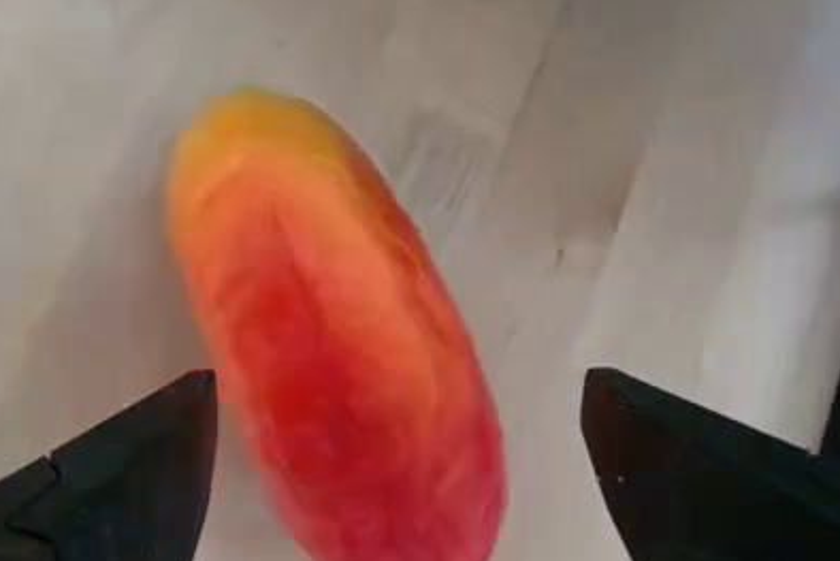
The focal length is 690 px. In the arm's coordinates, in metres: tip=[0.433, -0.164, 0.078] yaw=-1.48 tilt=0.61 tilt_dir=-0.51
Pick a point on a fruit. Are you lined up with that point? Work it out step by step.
Fruit: pixel (340, 348)
Spot straight below the gripper: (351, 393)
Gap right in the image ≈ -0.002 m
Gap up in the image ≈ 0.008 m
Image right, in the arm's axes = (cos(yaw), sin(yaw)) = (cos(-1.48), sin(-1.48)) = (0.091, -0.996)
Image up, in the arm's axes = (-sin(yaw), cos(yaw)) = (0.996, 0.091)
Move = gap right * image right + gap up * image up = -0.002 * (0.091, -0.996) + 0.008 * (0.996, 0.091) = (0.008, 0.003) m
New position = tip + move = (0.433, -0.164) + (0.008, 0.003) = (0.441, -0.161) m
Distance to move = sqrt(0.008^2 + 0.003^2) = 0.009 m
Lined up (within 0.02 m)? 0.009 < 0.02, so yes
